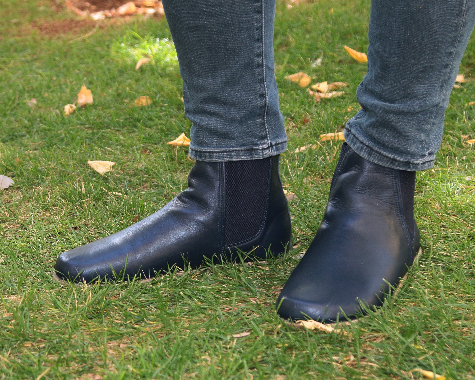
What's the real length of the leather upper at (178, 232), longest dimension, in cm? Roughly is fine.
27 cm.
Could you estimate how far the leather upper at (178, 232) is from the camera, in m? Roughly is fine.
0.78 m.
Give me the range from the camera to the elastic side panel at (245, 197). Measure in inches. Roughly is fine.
31 in.
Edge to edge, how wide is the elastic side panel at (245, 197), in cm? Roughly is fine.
5 cm.
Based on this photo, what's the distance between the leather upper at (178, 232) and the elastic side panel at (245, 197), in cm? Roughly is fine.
8 cm.
